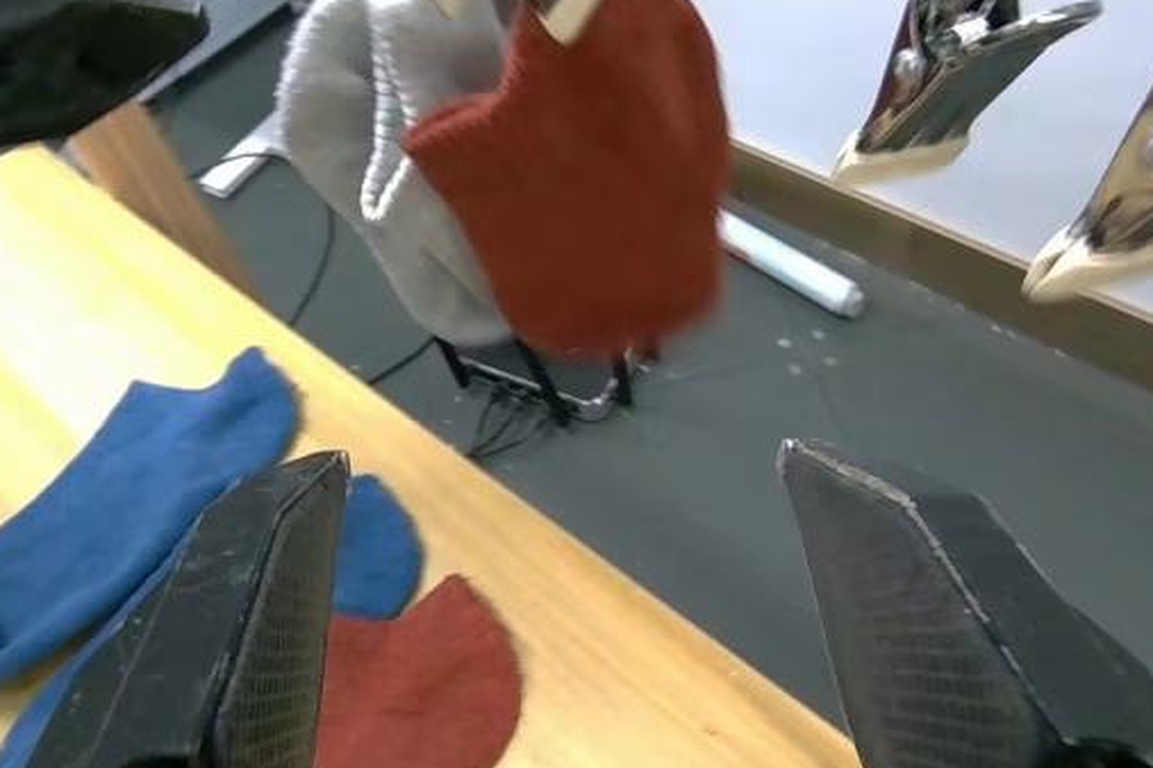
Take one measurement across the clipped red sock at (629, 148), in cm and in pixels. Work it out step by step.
Real size ≈ 8.1 cm
Edge pixels: (473, 244), (720, 94)
Size in the image = √((720 - 473)² + (244 - 94)²) = 289 px
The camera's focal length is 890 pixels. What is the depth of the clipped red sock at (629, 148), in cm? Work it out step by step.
Distance = focal length · real size / size in the image = 890 · 8.1 / 289 = 24.9 cm
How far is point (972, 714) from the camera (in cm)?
6.5
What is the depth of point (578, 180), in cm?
24.5
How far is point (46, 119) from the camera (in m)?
0.146
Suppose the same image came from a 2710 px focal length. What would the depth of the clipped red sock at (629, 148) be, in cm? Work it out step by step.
Distance = focal length · real size / size in the image = 2710 · 8.1 / 289 = 76.0 cm
